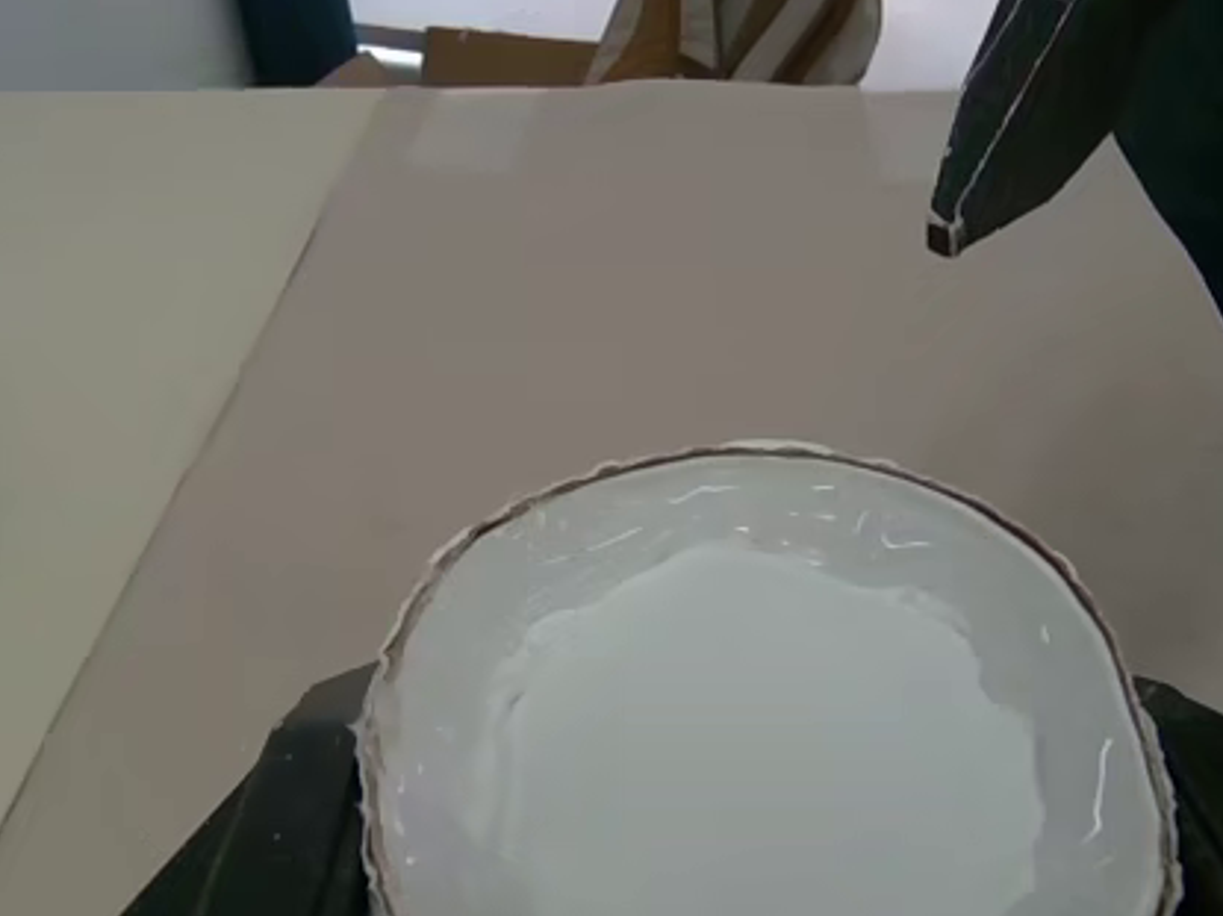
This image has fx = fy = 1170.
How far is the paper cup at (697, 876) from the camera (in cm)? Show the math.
Real size ≈ 4.5 cm
Opposite edges: (372, 876), (1174, 876)
Size in pixels = 1174 − 372 = 802 px
Distance = focal length × real size ÷ size in pixels = 1170 × 4.5 ÷ 802 = 6.6 cm
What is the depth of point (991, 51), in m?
0.128
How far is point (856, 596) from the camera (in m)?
0.078
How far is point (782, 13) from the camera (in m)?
1.184
